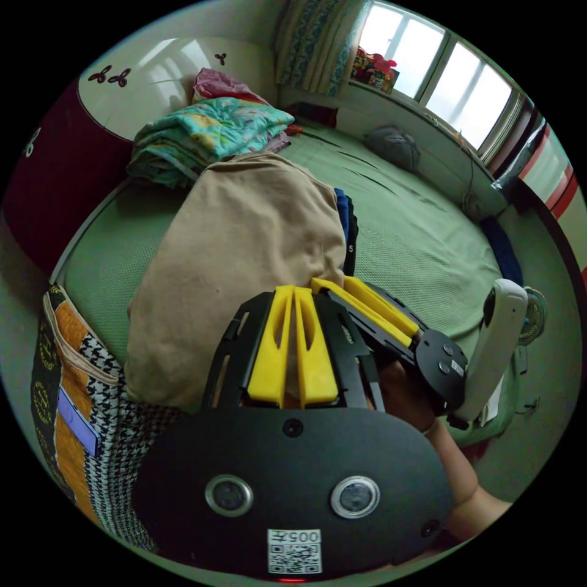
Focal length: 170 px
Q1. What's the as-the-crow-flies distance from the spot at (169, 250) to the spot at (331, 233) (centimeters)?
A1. 18 centimeters.

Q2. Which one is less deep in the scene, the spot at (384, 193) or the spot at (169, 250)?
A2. The spot at (169, 250).

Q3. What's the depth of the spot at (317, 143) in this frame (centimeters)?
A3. 65 centimeters.

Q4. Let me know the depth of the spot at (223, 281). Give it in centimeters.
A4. 15 centimeters.

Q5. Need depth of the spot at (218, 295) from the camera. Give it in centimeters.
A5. 14 centimeters.

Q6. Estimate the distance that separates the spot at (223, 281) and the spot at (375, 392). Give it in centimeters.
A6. 14 centimeters.

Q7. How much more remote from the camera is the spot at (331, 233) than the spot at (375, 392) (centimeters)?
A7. 15 centimeters.

